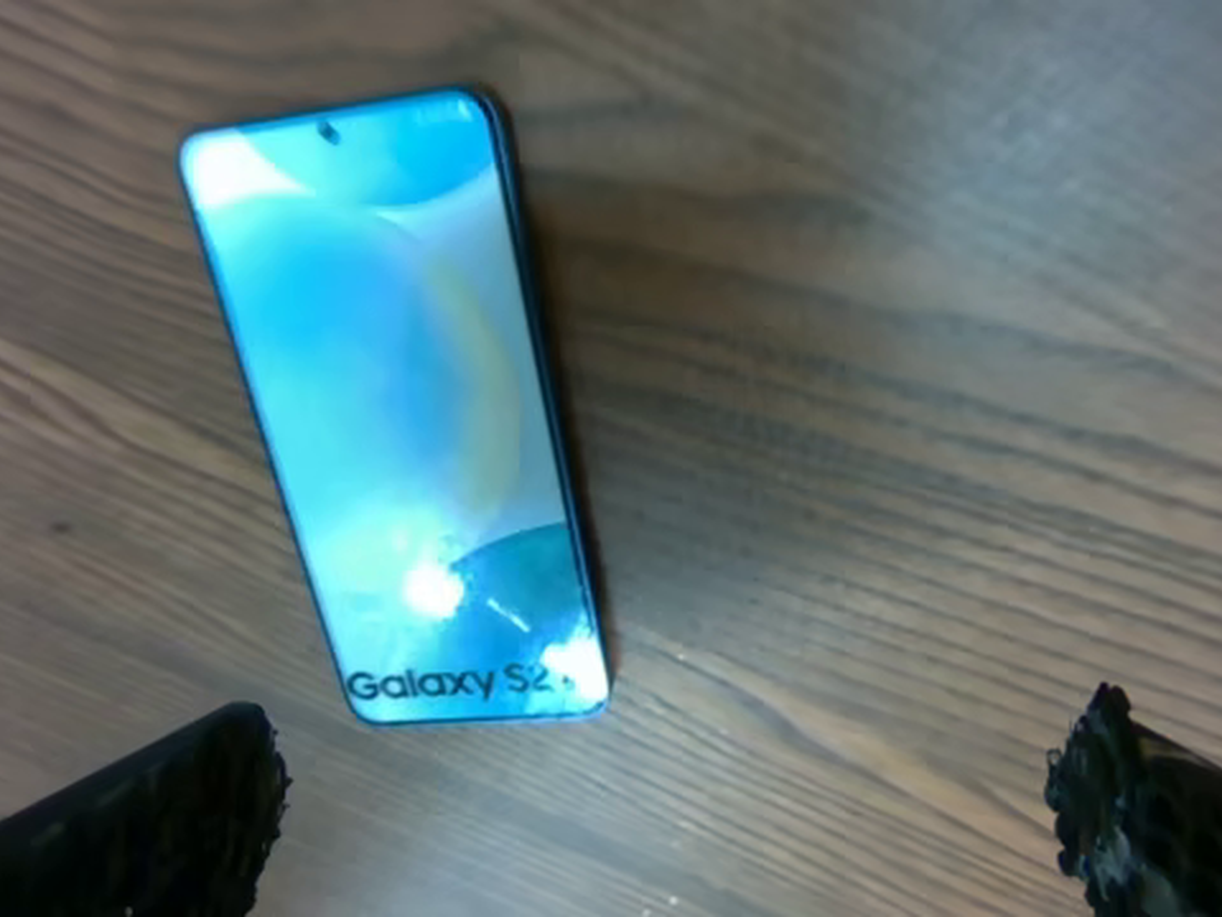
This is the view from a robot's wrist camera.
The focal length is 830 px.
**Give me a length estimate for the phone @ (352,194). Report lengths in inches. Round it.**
6

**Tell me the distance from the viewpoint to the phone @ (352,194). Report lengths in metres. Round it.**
0.18

